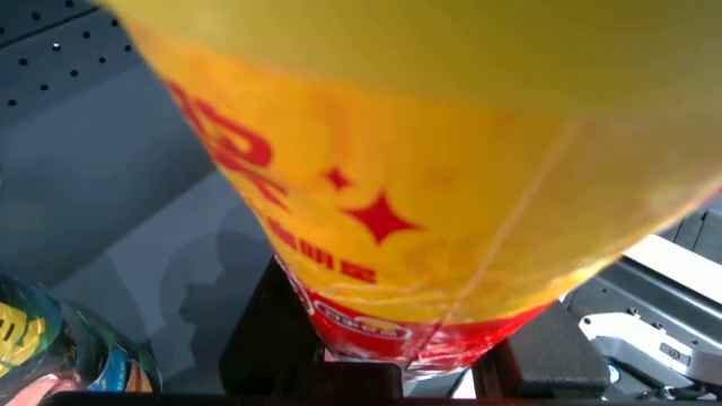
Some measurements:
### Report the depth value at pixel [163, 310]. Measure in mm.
230 mm

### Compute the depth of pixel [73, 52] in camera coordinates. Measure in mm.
295 mm

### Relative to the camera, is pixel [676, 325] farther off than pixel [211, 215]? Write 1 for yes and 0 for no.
1

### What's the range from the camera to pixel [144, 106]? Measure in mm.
312 mm

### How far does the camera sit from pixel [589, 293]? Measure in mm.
428 mm

